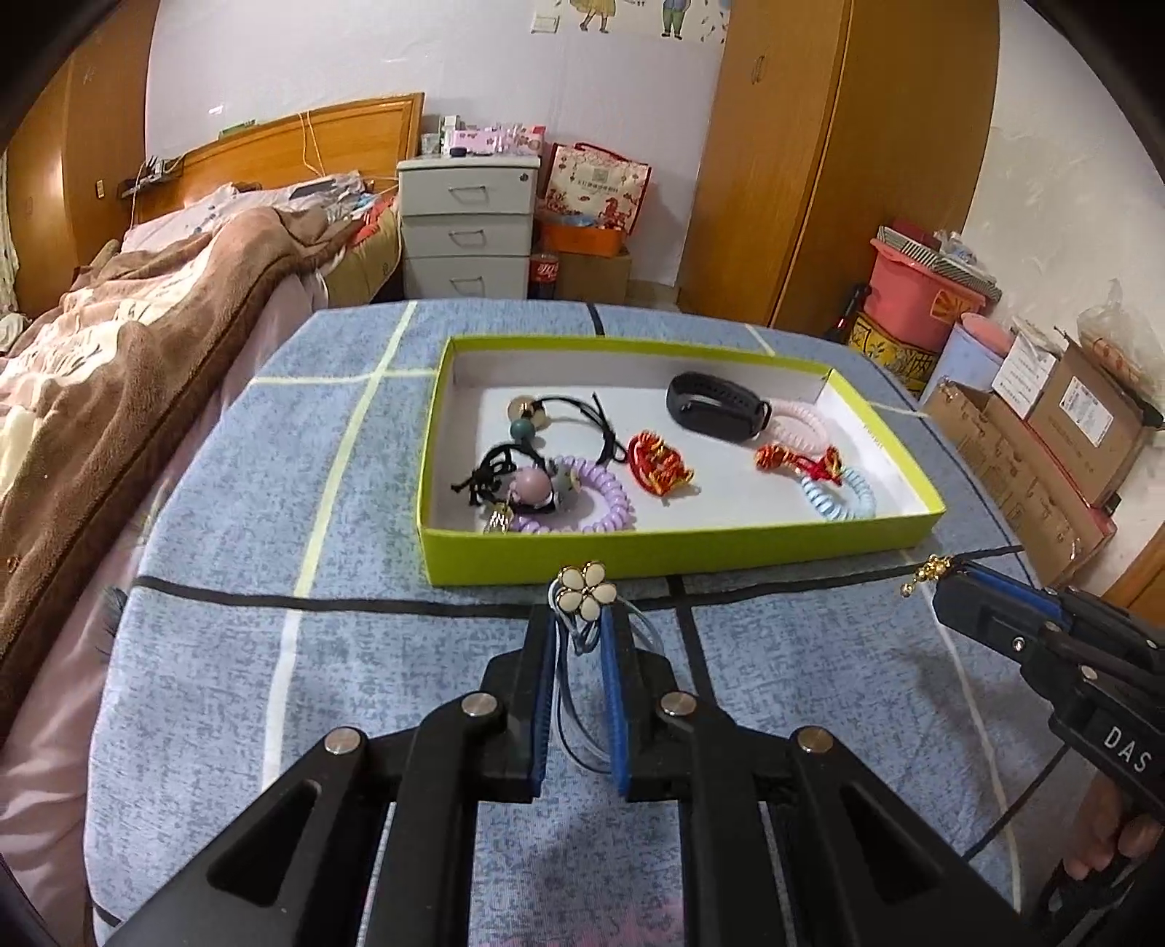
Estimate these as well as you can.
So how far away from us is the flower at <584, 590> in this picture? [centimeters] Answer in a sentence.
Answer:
The z-distance from the camera to the flower at <584, 590> is 12.4 centimeters.
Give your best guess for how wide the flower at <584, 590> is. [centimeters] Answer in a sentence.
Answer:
A gripper closing on the flower at <584, 590> needs an opening of about 1.7 centimeters.
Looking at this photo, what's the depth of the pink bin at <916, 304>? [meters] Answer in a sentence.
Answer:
The camera is separated from the pink bin at <916, 304> by 0.739 meters.
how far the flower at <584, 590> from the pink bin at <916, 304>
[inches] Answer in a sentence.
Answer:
The vector from the flower at <584, 590> to the pink bin at <916, 304> has a length of 43.7 inches.
